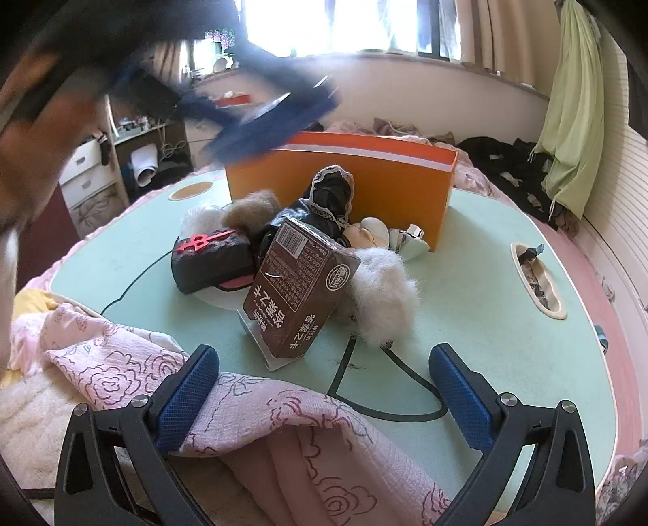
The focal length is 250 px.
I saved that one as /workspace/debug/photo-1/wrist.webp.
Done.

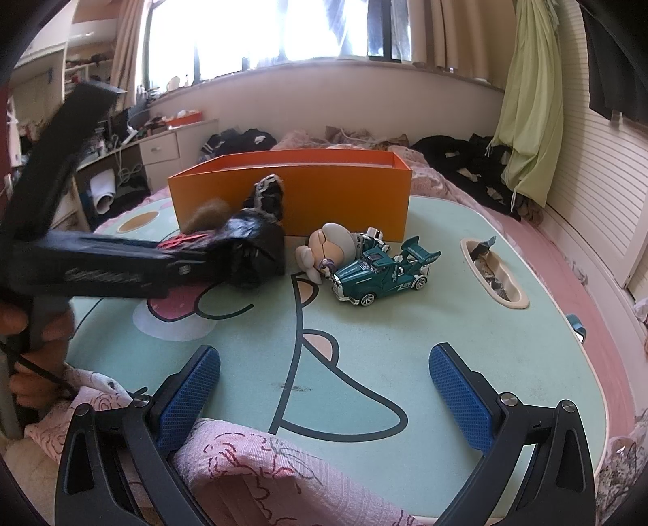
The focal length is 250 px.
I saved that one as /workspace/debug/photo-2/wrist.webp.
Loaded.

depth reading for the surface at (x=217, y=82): 1213 mm
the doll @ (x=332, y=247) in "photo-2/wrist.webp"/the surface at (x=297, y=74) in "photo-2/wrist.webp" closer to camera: the doll @ (x=332, y=247) in "photo-2/wrist.webp"
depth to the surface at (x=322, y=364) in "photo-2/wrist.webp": 128 mm
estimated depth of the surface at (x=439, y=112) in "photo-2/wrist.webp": 1009 mm
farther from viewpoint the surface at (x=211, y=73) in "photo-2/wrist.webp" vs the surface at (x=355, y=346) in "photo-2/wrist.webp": the surface at (x=211, y=73) in "photo-2/wrist.webp"
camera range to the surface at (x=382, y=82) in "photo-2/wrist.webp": 1012 mm
